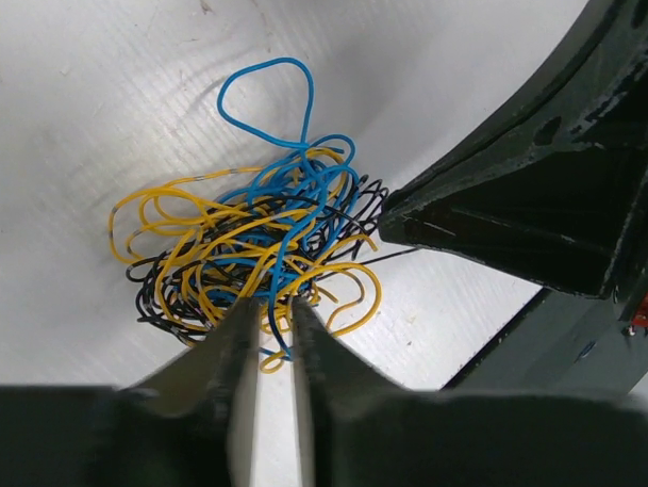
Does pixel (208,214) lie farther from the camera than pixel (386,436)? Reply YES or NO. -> YES
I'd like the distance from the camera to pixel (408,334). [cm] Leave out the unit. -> 25.9
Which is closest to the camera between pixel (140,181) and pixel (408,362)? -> pixel (140,181)
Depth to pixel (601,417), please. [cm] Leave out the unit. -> 3.4
